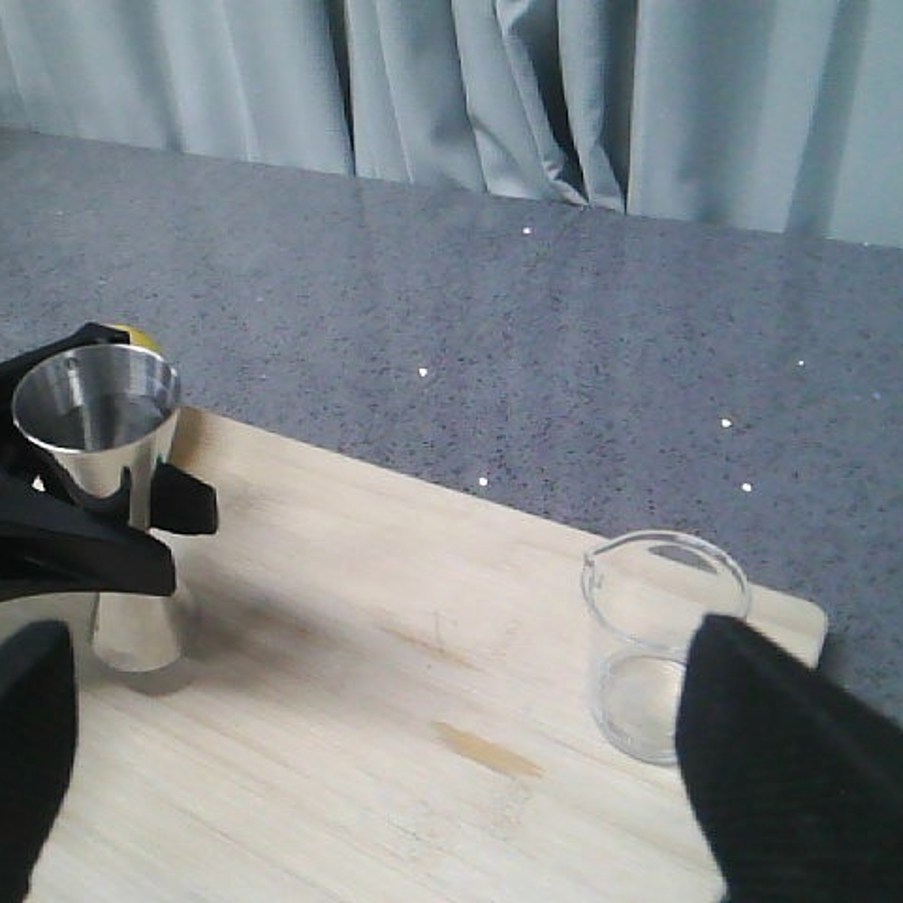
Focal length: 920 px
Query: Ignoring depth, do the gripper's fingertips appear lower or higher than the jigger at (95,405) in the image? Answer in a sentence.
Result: The gripper's fingertips are lower in the image.
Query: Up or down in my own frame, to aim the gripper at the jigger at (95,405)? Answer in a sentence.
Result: Move the gripper down.
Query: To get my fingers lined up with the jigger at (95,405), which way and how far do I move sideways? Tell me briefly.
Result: Should be 9.0 cm to the left.
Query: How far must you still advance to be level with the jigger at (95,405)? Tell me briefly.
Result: Approx. 17.2 cm.
